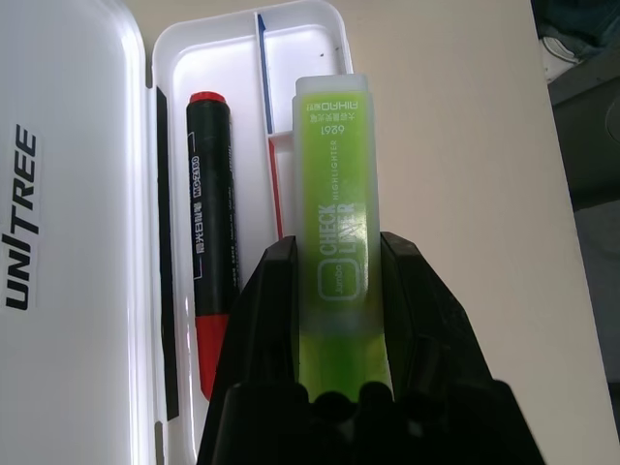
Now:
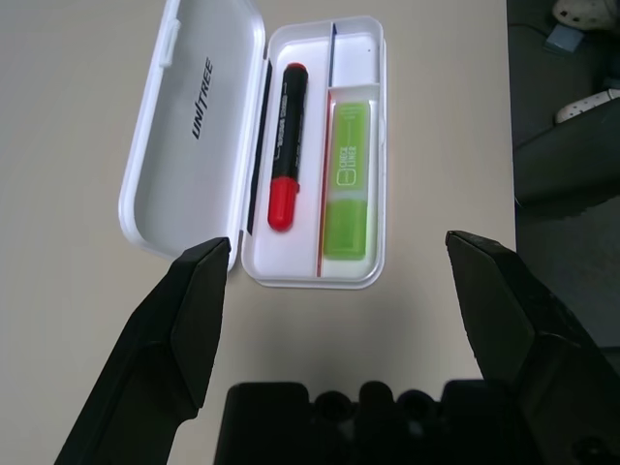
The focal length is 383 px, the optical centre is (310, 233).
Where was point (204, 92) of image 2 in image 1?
[25, 201]
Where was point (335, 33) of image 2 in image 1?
[263, 29]
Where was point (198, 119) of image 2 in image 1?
[18, 268]
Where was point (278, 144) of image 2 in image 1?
[197, 250]
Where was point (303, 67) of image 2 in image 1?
[219, 97]
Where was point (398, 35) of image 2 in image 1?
[365, 26]
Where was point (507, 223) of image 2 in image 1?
[586, 345]
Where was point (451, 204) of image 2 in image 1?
[496, 321]
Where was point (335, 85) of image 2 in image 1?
[277, 122]
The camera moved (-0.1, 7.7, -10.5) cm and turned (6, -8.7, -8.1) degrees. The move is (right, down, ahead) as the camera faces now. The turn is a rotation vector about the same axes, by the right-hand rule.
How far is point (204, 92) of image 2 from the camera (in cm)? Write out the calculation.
In image 1: (25, 201)
Lens distortion: small
With the camera's turn undone = (25, 201) rotated by (-6, 8.7, 8.1) degrees = (112, 210)
Shift in y = 210 − 92 = 118 px
Pixels from centre = 210 − 233 = -23 px
Depth = (focal length × move down − pixels from centre × move ahead) / shift = (383 × 7.7 − (-23) × (-10.5)) / 118 = (2949.1 − 241.5) / 118 = 2707.6 / 118 = 22.9 cm
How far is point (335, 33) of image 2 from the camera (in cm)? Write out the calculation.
In image 1: (263, 29)
Lens distortion: small
With the camera's turn undone = (263, 29) rotated by (-6, 8.7, 8.1) degrees = (347, 78)
Shift in y = 78 − 33 = 45 px
Pixels from centre = 78 − 233 = -155 px
Depth = (focal length × move down − pixels from centre × move ahead) / shift = (383 × 7.7 − (-155) × (-10.5)) / 45 = (2949.1 − 1627.5) / 45 = 1321.6 / 45 = 29.4 cm
